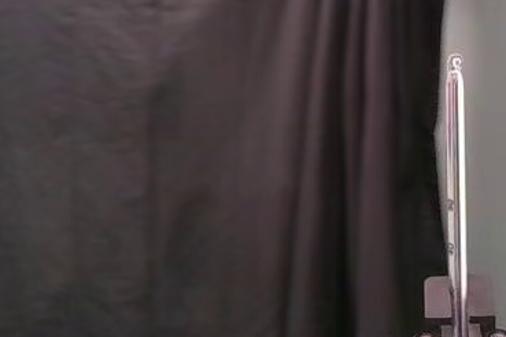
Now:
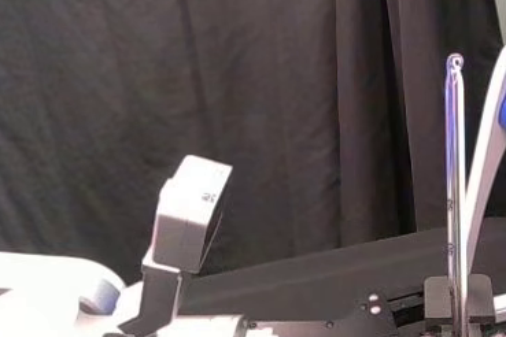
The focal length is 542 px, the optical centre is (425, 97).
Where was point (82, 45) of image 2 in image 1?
[41, 225]
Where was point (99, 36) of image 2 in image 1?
[60, 217]
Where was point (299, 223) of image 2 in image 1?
out of view
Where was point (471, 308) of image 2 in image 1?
on the gripper
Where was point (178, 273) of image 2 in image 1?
out of view
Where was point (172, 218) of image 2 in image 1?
out of view
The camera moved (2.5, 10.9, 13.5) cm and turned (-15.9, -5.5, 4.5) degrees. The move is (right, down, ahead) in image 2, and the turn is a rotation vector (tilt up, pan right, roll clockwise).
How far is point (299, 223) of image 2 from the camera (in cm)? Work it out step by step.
In image 1: out of view, so can't triangulate
Estimated depth: about 114.8 cm
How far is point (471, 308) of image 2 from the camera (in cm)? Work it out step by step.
In image 1: it moves with the camera, so can't triangulate
Estimated depth: about 15.0 cm
